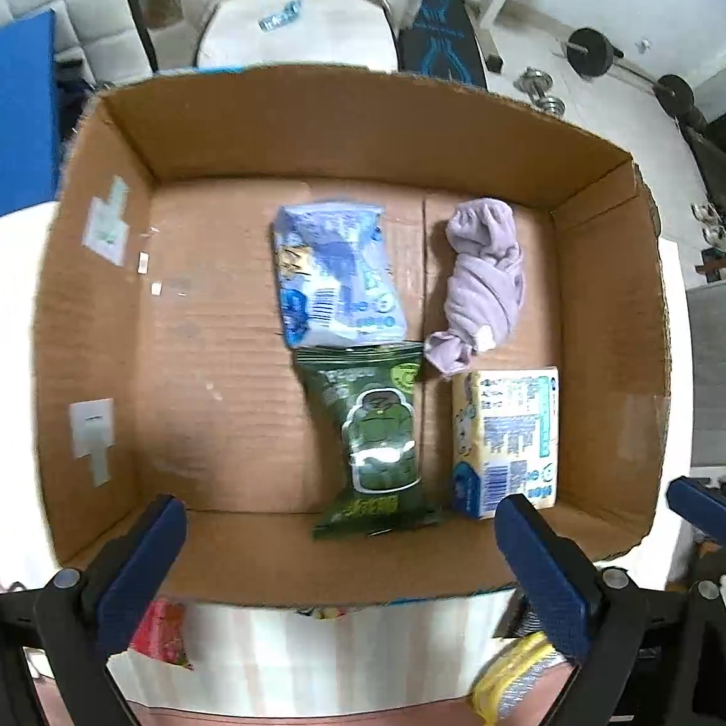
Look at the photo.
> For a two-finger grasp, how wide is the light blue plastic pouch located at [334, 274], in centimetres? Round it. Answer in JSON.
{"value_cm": 8}
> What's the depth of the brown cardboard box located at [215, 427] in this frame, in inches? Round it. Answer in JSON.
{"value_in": 11}
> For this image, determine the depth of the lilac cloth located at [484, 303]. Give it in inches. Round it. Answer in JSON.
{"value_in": 9}
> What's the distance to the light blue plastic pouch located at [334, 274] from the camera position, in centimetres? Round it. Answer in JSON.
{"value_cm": 25}
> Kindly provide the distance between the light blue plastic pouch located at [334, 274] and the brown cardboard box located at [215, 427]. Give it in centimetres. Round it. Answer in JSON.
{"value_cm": 14}
